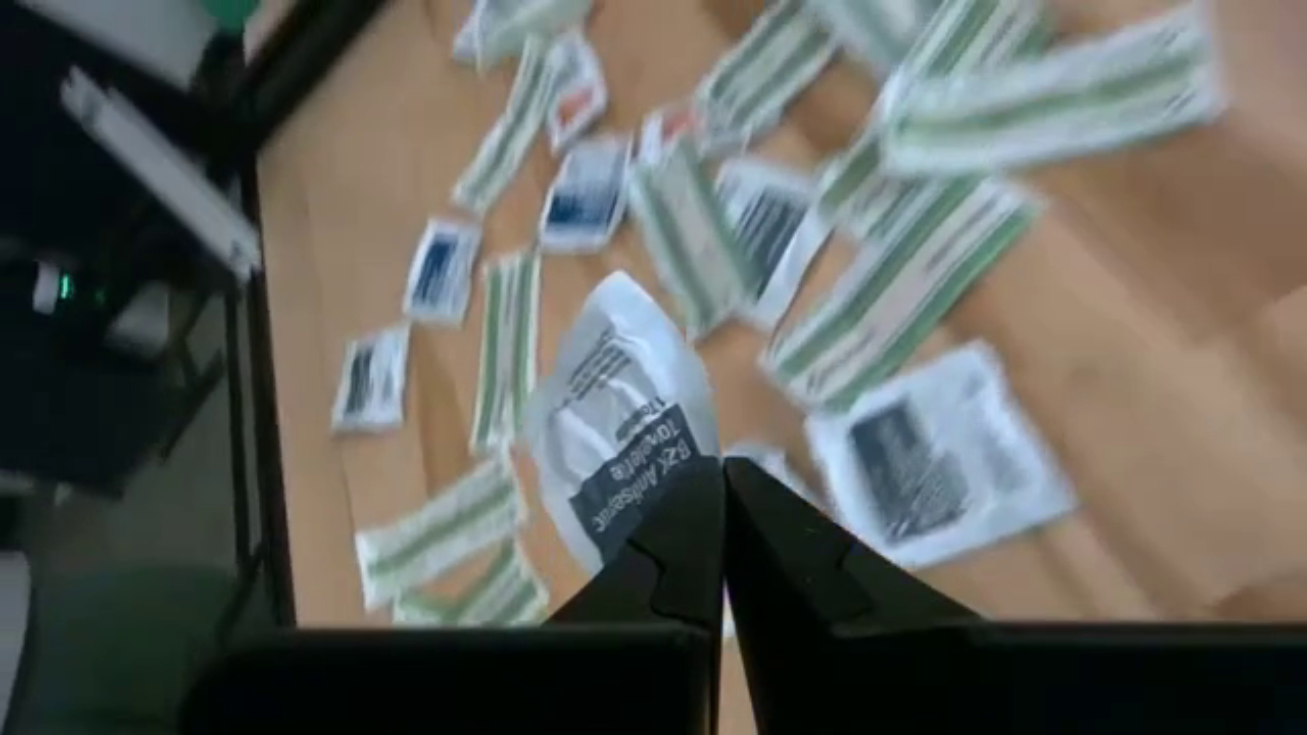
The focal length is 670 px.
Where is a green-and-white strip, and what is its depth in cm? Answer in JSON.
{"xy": [511, 276], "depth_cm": 29.9}
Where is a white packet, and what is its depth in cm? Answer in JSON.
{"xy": [936, 462], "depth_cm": 18.1}
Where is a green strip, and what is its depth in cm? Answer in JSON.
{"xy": [824, 337], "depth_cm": 20.8}
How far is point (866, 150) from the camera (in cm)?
21.7
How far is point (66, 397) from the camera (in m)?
2.253
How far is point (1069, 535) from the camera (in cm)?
16.1
